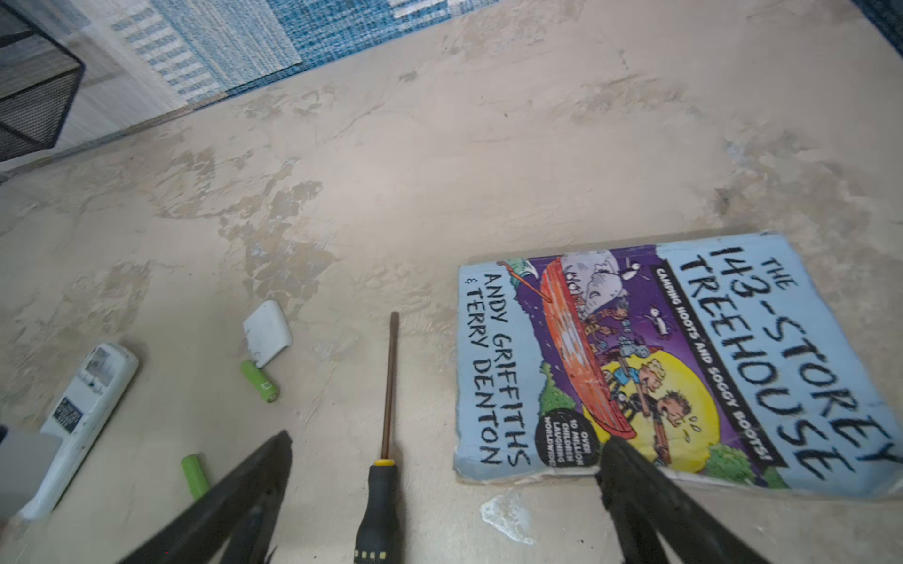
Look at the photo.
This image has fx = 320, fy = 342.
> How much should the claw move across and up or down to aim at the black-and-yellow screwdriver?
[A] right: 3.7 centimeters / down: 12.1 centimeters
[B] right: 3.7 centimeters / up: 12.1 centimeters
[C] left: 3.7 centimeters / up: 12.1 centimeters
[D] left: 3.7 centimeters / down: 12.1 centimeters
[D]
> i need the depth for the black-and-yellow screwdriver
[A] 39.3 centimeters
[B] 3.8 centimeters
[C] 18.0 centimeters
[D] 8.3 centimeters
[C]
